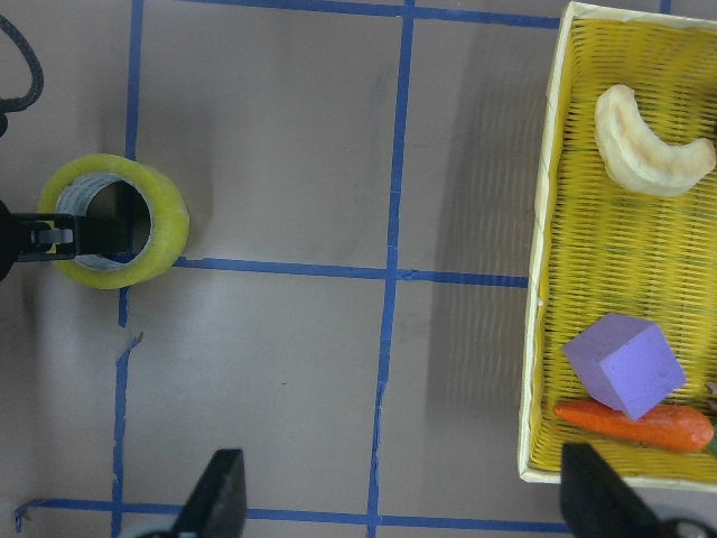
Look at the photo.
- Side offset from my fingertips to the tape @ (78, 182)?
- 24.5 cm left
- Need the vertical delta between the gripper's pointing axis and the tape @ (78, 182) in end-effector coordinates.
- 10.2 cm up
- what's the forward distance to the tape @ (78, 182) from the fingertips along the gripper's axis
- ~27.3 cm
